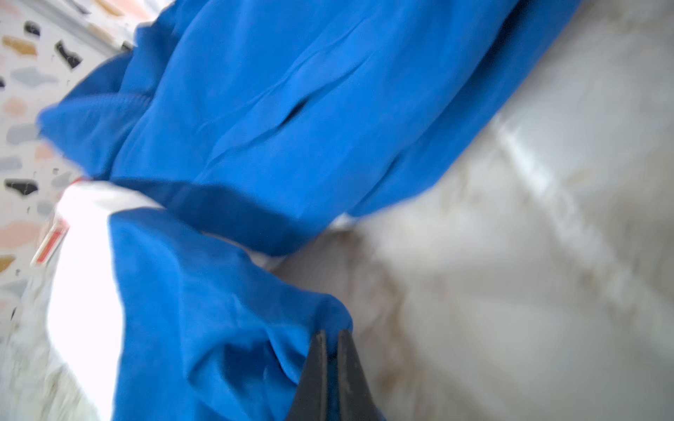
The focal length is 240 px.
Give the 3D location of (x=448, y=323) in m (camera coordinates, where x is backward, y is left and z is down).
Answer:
(-0.101, -0.050, 0.046)

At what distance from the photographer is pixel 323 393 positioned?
6.4 cm

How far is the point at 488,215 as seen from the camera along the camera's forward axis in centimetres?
10.4

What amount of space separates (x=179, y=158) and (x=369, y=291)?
0.452 ft

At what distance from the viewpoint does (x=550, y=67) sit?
107mm

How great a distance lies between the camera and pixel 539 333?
8.7 cm

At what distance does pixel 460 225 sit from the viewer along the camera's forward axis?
108 mm

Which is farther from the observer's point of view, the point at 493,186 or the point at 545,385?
the point at 493,186

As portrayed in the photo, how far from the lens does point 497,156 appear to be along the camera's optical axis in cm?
10.8

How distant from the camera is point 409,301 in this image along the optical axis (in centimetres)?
11.1

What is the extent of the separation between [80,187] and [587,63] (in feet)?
0.911

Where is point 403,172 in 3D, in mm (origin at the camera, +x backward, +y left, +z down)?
(-113, -34, -16)

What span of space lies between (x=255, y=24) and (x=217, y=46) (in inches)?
1.05

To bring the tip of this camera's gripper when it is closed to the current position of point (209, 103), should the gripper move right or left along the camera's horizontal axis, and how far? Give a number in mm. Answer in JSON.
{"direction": "left", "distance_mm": 72}

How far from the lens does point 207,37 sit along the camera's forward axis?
135 millimetres

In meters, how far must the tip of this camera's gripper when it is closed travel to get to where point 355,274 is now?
0.040

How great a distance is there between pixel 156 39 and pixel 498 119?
353 millimetres

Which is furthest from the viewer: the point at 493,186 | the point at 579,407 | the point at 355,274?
the point at 355,274

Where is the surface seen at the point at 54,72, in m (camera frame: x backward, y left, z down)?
(-0.485, 0.568, -0.263)

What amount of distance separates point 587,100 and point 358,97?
9.4 cm

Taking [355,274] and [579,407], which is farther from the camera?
[355,274]

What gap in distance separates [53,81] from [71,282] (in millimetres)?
610

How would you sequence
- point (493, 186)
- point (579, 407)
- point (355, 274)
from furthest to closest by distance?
point (355, 274)
point (493, 186)
point (579, 407)

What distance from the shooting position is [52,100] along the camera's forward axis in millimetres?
489

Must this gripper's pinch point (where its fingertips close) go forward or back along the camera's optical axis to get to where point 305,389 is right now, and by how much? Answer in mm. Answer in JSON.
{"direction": "back", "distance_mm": 29}

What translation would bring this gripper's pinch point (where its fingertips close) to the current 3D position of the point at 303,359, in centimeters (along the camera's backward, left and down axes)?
(0.1, 1.0, 0.6)

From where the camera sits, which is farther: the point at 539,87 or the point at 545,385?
the point at 539,87
